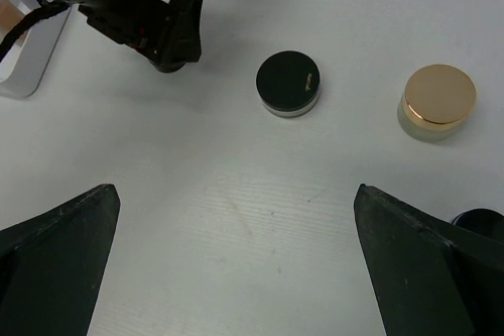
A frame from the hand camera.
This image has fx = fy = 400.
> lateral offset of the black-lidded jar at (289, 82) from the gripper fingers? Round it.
Right by 5 centimetres
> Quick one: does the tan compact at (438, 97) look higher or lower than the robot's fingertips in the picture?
Higher
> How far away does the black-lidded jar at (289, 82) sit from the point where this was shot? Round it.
38 centimetres
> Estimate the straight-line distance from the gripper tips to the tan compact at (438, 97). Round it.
25 centimetres
